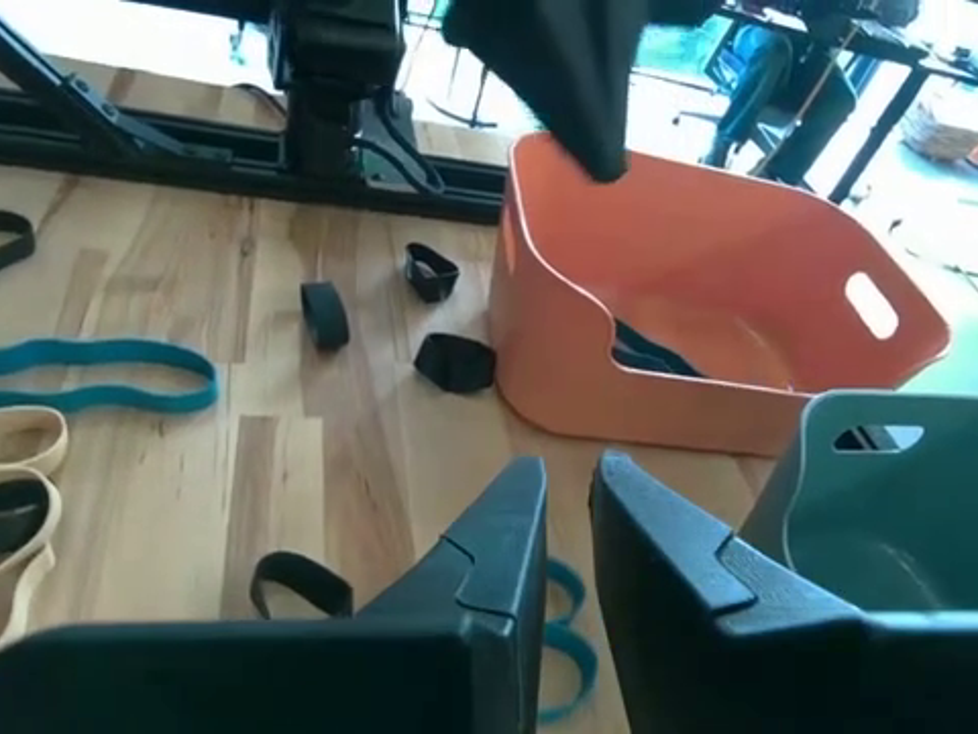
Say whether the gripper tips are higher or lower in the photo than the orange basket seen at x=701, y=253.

lower

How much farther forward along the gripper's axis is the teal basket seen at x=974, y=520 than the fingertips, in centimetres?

22.5 cm

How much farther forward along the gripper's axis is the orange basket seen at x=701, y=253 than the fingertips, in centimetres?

42.5 cm

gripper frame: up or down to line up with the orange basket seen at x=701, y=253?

down

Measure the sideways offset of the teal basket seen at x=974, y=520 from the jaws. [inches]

right by 10.0 in

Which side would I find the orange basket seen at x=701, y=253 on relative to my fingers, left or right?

right

